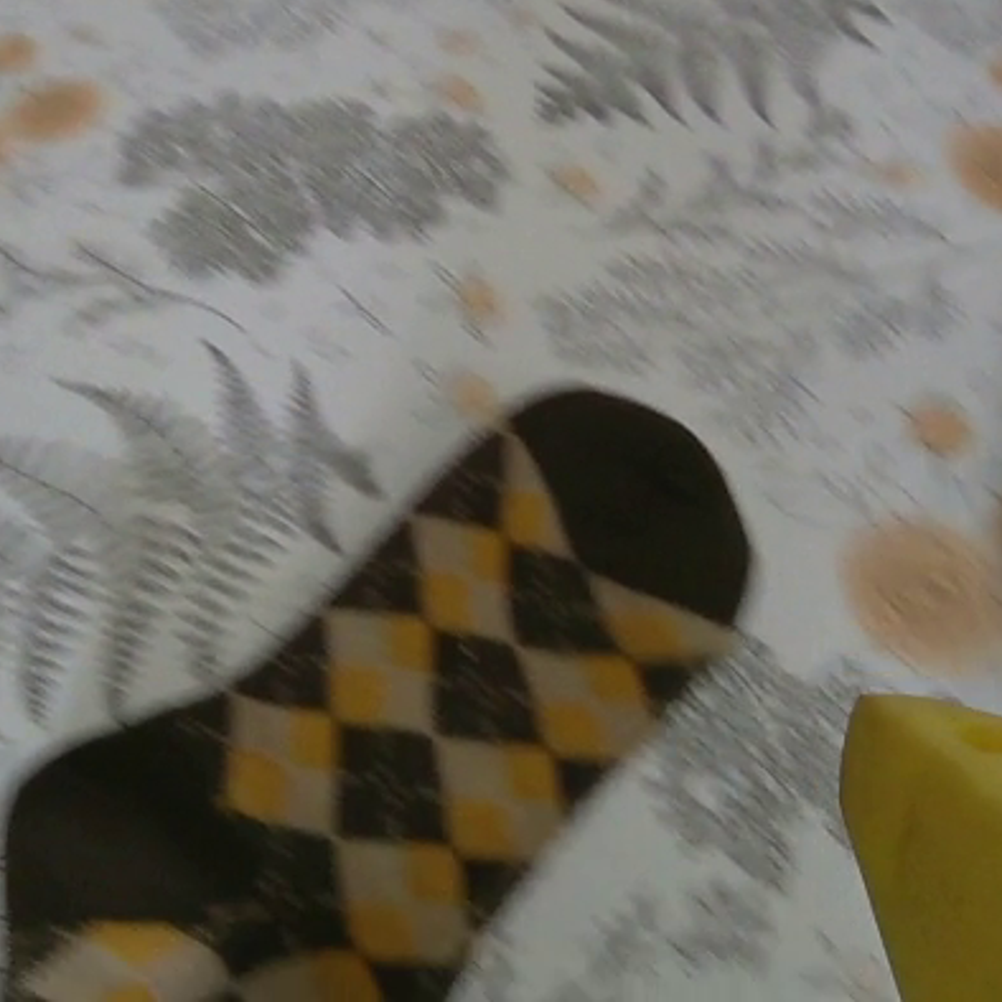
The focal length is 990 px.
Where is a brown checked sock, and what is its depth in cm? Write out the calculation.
Position in the image: (311, 835)
Edge pixels: (295, 639), (497, 908)
Apparent size = √((497 - 295)² + (908 - 639)²) = 336 px
True size ≈ 7.0 cm
Depth = focal length × true size / apparent size = 990 × 7.0 / 336 = 20.6 cm
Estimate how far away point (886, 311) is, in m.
0.30
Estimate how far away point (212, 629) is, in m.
0.24
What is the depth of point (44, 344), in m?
0.29
